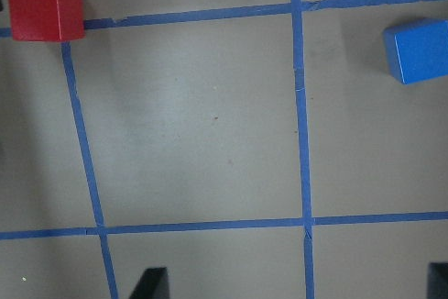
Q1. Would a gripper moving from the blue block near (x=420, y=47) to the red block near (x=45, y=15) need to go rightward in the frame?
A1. no

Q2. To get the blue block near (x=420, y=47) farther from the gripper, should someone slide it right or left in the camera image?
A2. right

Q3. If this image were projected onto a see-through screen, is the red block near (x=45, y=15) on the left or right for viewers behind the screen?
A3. right

